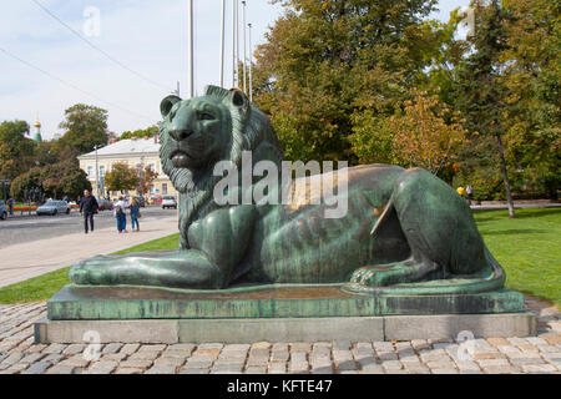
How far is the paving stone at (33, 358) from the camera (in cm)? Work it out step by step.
Edge pixels: (20, 361), (44, 355)
True span ≈ 20.0 cm
Apparent span = √((44 - 20)² + (361 - 355)²) = 25 px
Focal length ≈ 470 px
Depth = focal length · true span / apparent span = 470 · 20.0 / 25 = 376.0 cm
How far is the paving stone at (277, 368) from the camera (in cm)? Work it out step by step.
Edge pixels: (267, 368), (286, 368)
True span ≈ 13.6 cm
Apparent span = 286 - 267 = 19 px
Depth = focal length · true span / apparent span = 470 · 13.6 / 19 = 336.4 cm
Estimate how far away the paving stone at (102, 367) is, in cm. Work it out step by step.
Edge pixels: (89, 367), (116, 367)
True span ≈ 20.8 cm
Apparent span = 116 - 89 = 27 px
Depth = focal length · true span / apparent span = 470 · 20.8 / 27 = 362.1 cm
